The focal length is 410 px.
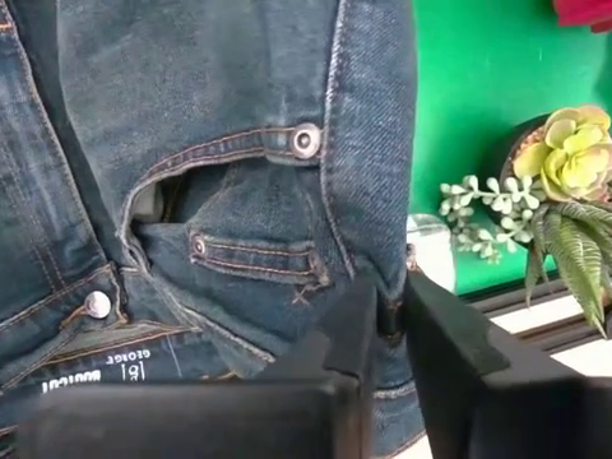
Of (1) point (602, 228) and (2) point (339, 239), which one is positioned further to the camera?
(1) point (602, 228)

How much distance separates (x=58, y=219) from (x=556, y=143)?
33.9 cm

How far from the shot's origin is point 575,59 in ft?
1.18

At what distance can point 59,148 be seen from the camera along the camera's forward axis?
238 millimetres

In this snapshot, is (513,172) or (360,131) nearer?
(360,131)

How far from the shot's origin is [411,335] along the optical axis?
9.4 cm

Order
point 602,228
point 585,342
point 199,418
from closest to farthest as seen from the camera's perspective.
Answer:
point 199,418 < point 602,228 < point 585,342

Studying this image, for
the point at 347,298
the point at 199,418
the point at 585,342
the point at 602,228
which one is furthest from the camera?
the point at 585,342

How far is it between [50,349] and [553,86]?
17.40 inches

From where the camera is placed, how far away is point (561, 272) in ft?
0.94

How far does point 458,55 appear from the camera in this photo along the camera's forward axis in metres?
0.34

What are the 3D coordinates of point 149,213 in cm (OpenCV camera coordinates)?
(-7.0, -0.7, 19.5)

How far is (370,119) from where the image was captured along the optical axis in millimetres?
98

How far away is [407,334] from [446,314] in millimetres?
23

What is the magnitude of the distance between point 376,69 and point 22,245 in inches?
9.24

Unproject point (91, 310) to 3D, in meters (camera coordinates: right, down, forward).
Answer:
(-0.126, 0.048, 0.255)

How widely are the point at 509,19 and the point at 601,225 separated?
0.629ft

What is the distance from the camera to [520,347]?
0.06m

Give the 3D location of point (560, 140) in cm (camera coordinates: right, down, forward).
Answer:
(19.3, -6.7, 29.6)

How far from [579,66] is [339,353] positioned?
425 millimetres

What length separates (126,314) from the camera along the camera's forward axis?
0.26 m

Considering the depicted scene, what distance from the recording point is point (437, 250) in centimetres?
32.1
